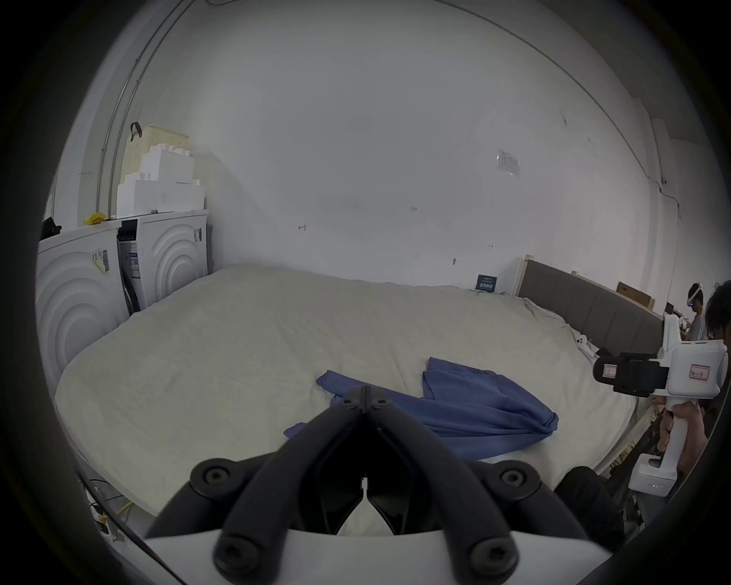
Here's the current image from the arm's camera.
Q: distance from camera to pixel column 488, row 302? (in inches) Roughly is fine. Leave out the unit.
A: 44
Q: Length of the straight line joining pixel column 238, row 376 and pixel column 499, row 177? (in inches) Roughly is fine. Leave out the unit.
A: 69
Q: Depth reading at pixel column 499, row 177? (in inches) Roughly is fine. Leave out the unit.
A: 46
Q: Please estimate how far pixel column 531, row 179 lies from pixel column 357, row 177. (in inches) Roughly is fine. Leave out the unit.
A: 52
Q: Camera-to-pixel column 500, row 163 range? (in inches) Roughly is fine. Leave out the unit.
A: 45
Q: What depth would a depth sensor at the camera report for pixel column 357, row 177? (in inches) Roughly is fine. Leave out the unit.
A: 45
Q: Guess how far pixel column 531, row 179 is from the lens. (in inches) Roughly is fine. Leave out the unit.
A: 46
